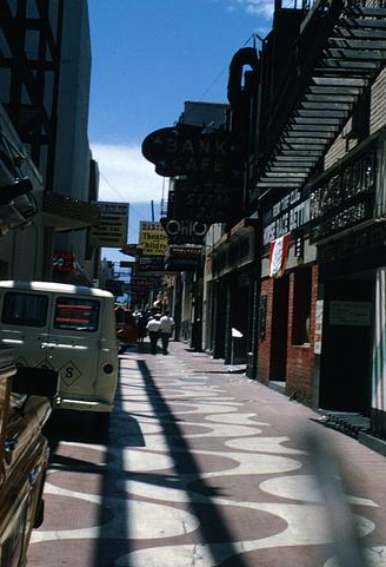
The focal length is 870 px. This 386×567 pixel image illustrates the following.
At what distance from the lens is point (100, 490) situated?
26.0 ft

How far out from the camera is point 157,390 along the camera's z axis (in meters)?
19.1

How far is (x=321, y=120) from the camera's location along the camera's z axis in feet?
49.3

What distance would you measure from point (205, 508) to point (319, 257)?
9068 mm

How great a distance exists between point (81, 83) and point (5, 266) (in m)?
25.5

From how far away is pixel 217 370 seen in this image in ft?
90.2

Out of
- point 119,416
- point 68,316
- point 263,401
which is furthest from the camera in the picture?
point 263,401

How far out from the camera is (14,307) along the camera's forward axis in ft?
38.0

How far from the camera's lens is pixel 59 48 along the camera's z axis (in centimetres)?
3048

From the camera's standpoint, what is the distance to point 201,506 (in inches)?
295

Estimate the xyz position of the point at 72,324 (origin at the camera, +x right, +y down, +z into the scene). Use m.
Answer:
(-1.62, 0.55, 11.61)

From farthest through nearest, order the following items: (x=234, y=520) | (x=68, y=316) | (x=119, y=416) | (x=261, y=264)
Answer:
(x=261, y=264) → (x=119, y=416) → (x=68, y=316) → (x=234, y=520)

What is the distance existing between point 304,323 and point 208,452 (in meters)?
8.75

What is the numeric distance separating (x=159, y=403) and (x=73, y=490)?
27.8 ft

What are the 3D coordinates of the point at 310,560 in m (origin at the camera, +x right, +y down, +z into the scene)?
(0.80, 1.88, 5.91)

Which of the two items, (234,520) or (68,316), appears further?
(68,316)

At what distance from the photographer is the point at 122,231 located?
41.4 metres

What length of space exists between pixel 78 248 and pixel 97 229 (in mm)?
10190

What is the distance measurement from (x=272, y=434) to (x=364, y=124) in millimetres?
5127

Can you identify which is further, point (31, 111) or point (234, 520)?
point (31, 111)

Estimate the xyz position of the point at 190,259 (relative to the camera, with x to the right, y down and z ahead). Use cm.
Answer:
(-15, -116, 4287)

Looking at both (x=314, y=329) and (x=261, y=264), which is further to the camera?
(x=261, y=264)

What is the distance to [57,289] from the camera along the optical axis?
458 inches
